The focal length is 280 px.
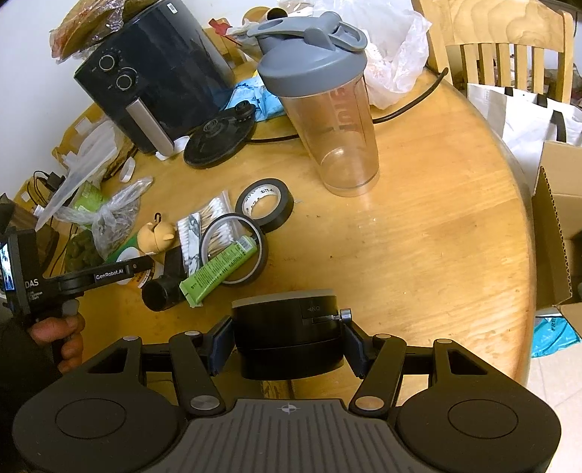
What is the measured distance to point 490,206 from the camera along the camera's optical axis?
0.240 m

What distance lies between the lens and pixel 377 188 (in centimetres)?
29.2

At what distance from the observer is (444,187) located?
26.7cm

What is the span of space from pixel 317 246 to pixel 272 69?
0.584 feet

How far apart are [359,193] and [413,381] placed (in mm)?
190

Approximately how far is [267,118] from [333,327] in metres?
0.359

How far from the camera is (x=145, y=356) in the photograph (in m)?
0.074

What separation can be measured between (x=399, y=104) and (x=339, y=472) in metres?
0.394

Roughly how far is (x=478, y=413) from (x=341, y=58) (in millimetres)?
192

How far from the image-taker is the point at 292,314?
10.2cm

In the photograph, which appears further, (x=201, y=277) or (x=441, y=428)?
(x=201, y=277)

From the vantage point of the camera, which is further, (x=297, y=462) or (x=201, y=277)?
(x=201, y=277)

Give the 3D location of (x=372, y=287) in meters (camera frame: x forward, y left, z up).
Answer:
(0.249, -0.076, -0.047)

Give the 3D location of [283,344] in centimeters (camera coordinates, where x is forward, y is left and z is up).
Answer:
(10.0, 0.3, -4.1)

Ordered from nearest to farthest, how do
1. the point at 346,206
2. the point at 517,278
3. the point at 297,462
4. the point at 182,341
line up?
the point at 297,462 → the point at 182,341 → the point at 517,278 → the point at 346,206

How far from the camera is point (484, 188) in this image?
0.250 metres

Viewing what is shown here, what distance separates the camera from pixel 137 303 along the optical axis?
0.327m

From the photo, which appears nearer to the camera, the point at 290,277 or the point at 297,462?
the point at 297,462

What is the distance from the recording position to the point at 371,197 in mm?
290

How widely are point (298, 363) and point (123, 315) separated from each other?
33.6cm

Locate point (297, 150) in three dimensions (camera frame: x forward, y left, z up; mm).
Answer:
(350, -8, 112)

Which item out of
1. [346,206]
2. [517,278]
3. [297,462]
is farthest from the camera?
[346,206]

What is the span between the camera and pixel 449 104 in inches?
12.21
